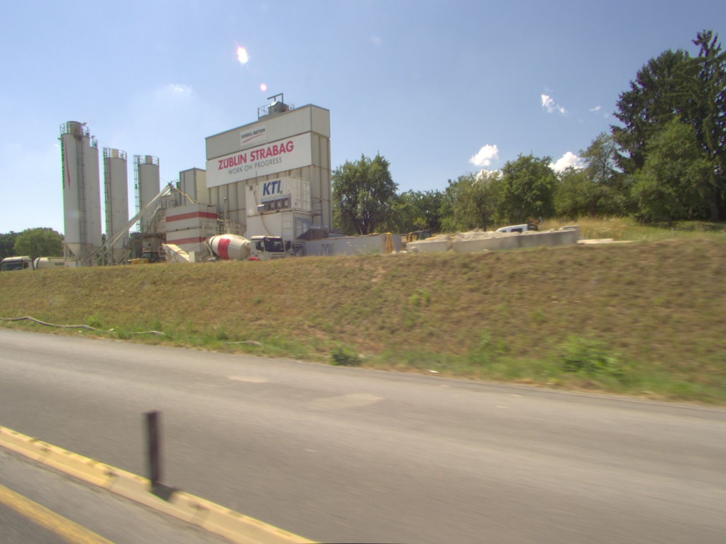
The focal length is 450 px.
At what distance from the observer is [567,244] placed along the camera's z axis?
15.4m

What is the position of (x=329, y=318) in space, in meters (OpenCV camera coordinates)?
(-1.04, 1.35, 13.56)

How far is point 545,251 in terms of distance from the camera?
519 inches

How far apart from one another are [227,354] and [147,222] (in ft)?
204

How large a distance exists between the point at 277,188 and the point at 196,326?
27343 mm

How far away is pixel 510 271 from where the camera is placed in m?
12.8

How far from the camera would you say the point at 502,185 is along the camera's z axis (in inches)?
1907

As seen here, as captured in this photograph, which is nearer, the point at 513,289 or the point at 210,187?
the point at 513,289

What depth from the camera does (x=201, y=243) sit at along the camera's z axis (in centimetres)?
4725

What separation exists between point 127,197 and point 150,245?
35.3 feet

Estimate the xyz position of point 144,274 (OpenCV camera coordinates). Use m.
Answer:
(-10.60, 0.14, 21.28)

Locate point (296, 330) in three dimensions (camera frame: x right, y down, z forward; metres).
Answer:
(-2.04, 1.69, 13.38)

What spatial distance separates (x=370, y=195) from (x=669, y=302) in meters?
39.9

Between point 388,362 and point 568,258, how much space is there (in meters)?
6.31

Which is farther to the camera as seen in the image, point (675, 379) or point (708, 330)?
point (708, 330)

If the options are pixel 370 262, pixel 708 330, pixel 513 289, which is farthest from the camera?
pixel 370 262

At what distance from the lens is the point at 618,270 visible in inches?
453

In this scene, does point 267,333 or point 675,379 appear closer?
point 675,379

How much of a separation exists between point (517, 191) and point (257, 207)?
2850cm

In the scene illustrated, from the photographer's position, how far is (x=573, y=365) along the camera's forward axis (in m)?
8.73

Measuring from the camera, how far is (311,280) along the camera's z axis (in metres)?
15.7

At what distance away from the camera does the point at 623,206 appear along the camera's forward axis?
162 feet

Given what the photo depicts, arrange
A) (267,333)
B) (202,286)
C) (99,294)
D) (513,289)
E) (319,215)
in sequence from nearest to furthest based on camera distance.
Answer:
(513,289) < (267,333) < (202,286) < (99,294) < (319,215)
